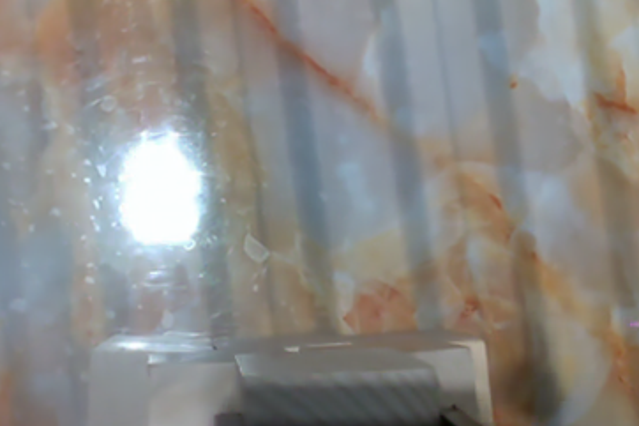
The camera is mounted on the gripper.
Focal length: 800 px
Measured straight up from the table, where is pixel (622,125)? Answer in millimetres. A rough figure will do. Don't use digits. Zero millimetres.
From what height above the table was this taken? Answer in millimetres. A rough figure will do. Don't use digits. Three hundred fifty-two millimetres.
